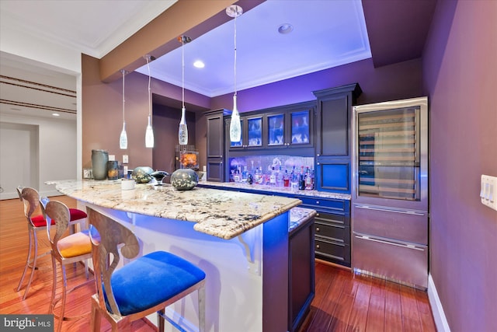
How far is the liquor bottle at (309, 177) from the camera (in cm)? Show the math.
Edges: (309, 167), (309, 190)
Physical size ≈ 34.2 cm
Apparent size = 190 − 167 = 23 px
Focal length ≈ 210 px
Depth = focal length × physical size ÷ apparent size = 210 × 34.2 ÷ 23 = 312.3 cm
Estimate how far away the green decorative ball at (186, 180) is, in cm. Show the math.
Edges: (170, 179), (198, 179)
Physical size ≈ 23.8 cm
Apparent size = 198 − 170 = 28 px
Depth = focal length × physical size ÷ apparent size = 210 × 23.8 ÷ 28 = 178.5 cm
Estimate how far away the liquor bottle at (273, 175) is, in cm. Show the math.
Edges: (273, 166), (273, 185)
Physical size ≈ 32.9 cm
Apparent size = 185 − 166 = 19 px
Depth = focal length × physical size ÷ apparent size = 210 × 32.9 ÷ 19 = 363.6 cm
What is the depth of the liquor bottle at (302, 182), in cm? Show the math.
Edges: (302, 173), (302, 190)
Physical size ≈ 25.9 cm
Apparent size = 190 − 173 = 17 px
Depth = focal length × physical size ÷ apparent size = 210 × 25.9 ÷ 17 = 319.9 cm
